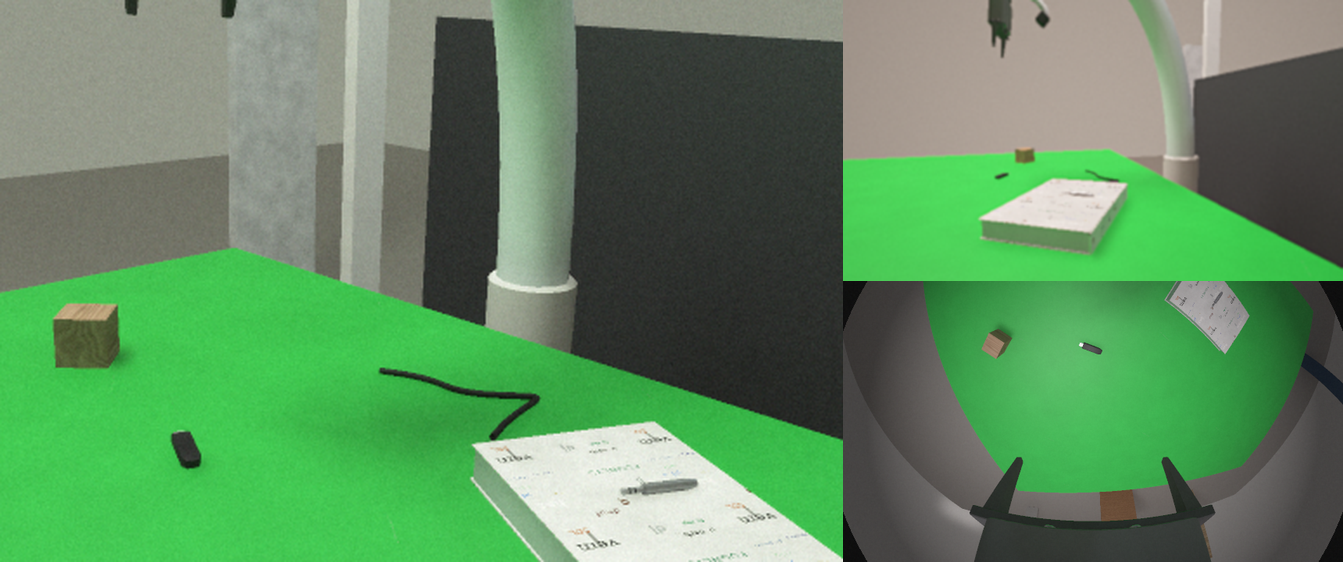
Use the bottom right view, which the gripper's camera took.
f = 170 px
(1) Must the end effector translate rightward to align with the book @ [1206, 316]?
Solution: yep
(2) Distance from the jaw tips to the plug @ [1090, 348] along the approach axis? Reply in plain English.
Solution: 26.0 centimetres in the pointing direction.
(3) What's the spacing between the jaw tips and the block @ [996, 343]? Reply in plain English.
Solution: approx 29.0 centimetres
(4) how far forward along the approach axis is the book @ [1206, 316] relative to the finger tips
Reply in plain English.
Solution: 23.9 centimetres along the approach axis.
